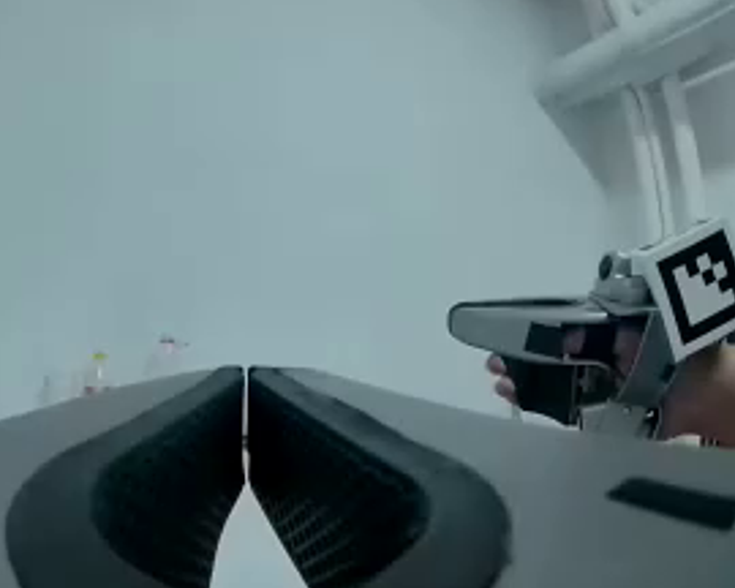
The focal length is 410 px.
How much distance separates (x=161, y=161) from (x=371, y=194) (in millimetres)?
686

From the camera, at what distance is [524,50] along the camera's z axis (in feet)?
6.189

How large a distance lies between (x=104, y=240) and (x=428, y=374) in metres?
1.107

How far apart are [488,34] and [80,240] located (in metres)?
1.953

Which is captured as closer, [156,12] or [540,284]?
[156,12]

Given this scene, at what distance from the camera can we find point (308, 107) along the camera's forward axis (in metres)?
1.229

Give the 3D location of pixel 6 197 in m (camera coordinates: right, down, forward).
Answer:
(-0.901, -0.192, 0.762)

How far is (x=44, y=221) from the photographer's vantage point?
2.705 feet

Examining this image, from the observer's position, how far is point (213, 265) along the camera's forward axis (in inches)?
42.37

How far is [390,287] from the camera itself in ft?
4.567

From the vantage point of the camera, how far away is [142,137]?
0.950 metres

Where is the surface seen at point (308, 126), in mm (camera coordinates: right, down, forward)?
(-171, -528, 1230)

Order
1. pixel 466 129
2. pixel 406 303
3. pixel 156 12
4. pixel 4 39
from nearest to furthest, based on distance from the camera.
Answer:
1. pixel 4 39
2. pixel 156 12
3. pixel 406 303
4. pixel 466 129

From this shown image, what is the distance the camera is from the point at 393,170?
140.6cm

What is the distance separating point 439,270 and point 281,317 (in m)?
0.606

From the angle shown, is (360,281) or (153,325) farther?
(360,281)

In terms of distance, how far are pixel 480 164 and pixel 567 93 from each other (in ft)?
2.444

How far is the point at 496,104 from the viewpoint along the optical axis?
5.665 feet

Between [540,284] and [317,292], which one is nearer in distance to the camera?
[317,292]

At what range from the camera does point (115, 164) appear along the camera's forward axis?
0.915m

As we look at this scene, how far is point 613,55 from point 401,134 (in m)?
1.083

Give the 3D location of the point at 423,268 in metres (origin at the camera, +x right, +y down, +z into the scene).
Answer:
(0.191, -0.085, 1.465)

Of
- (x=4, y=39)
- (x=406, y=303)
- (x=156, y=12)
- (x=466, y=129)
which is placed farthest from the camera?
(x=466, y=129)
